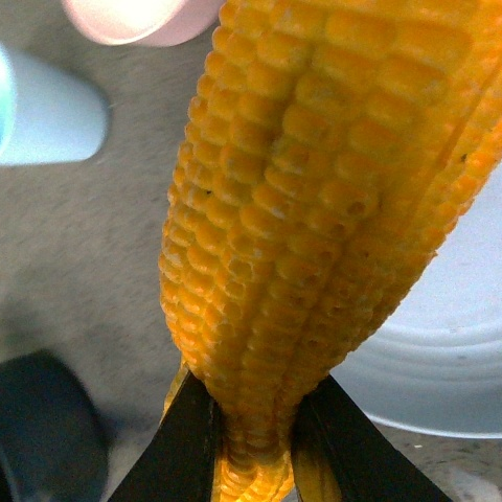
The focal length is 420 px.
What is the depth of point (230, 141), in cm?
6.5
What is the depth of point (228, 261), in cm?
6.8
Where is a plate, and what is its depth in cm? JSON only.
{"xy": [458, 365], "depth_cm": 18.6}
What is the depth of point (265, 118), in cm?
6.1
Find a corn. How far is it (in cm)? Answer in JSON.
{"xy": [354, 122], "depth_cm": 5.6}
